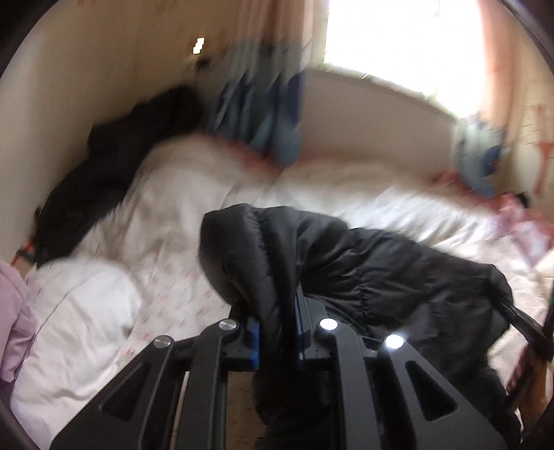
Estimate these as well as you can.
Comparing point column 275, row 156 and point column 154, row 109, the smaller distance from the camera belongs to point column 154, row 109.
The estimated distance from point column 231, row 91 to point column 148, row 188 is 508 mm.
The direct distance between point column 205, row 180 and point column 154, row 109 works out to 353 mm.
Point column 231, row 91 lies at roughly 686 mm from the camera.
Point column 355, row 149 sits 912 mm from the camera.
Point column 275, row 156 and point column 355, row 149 are 403 mm apart.
